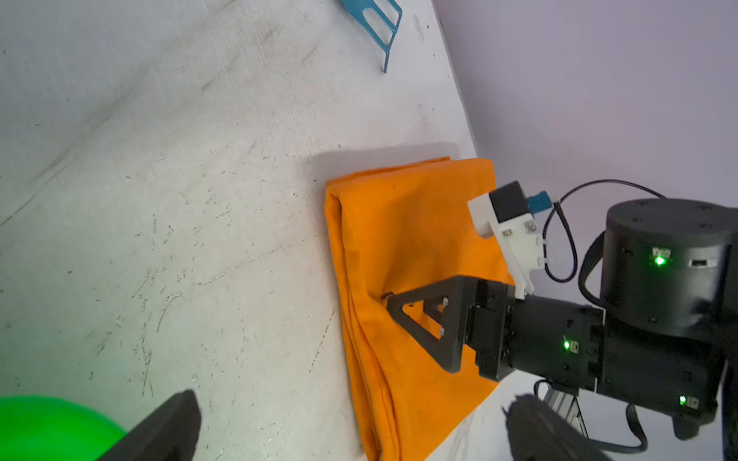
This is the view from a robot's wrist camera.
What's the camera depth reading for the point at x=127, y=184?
Approximately 202 mm.
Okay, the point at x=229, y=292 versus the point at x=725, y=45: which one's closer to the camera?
The point at x=229, y=292.
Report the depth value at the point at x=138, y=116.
Approximately 211 mm.
